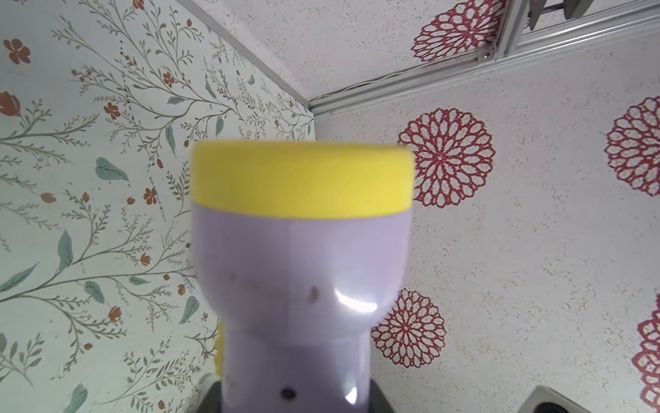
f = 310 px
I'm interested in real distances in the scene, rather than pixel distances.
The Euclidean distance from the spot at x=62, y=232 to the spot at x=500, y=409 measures 80.4 cm.
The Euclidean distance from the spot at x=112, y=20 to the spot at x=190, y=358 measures 32.1 cm.
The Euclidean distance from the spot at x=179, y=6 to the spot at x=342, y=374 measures 42.9 cm.
